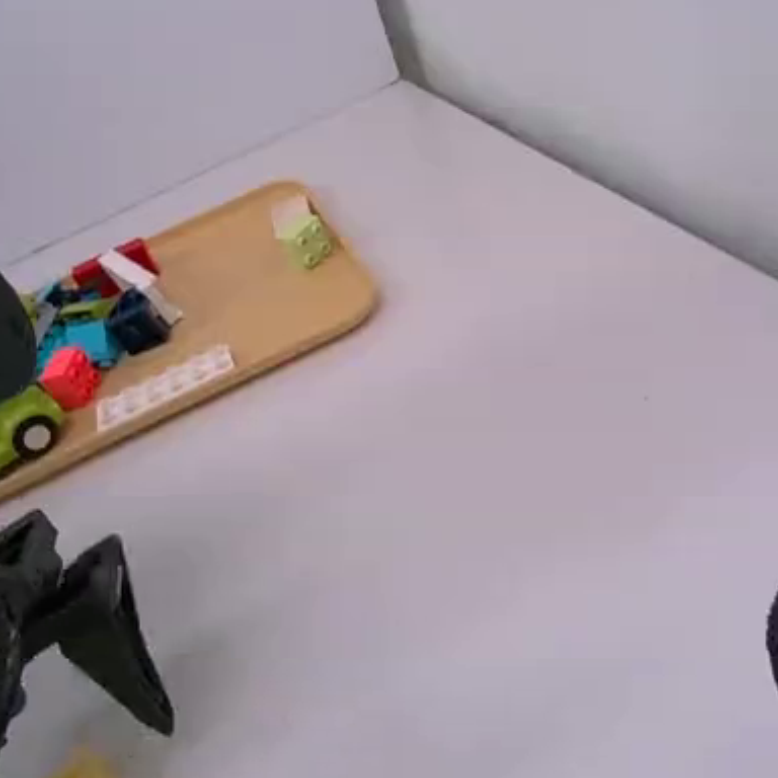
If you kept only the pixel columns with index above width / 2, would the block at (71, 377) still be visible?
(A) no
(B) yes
(A)
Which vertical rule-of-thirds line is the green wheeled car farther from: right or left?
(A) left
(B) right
(B)
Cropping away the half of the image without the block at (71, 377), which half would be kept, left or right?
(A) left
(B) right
(A)
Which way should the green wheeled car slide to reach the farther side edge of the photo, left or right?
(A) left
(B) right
(B)
